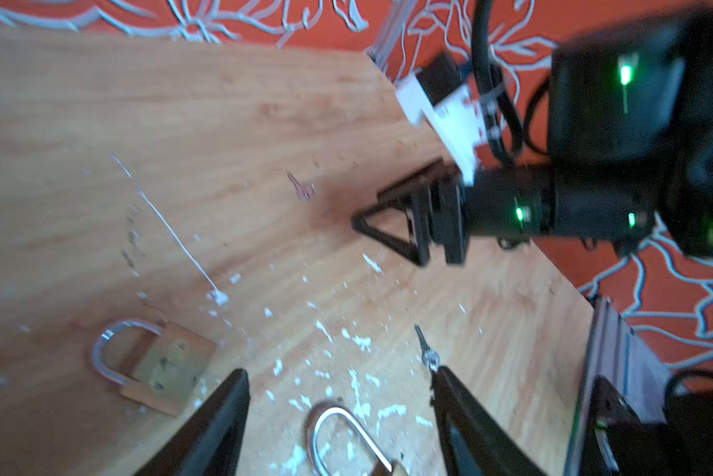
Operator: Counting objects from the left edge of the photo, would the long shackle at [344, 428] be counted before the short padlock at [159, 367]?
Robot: no
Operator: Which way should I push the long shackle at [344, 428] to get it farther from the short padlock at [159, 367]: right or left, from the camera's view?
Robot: right
